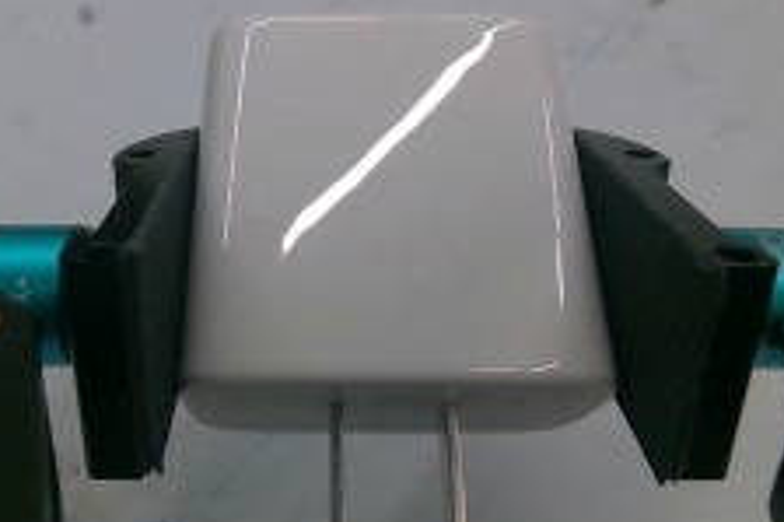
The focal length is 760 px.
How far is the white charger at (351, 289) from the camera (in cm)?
8.8
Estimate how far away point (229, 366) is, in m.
0.084
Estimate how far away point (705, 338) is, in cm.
7.0
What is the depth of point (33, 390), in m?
0.062
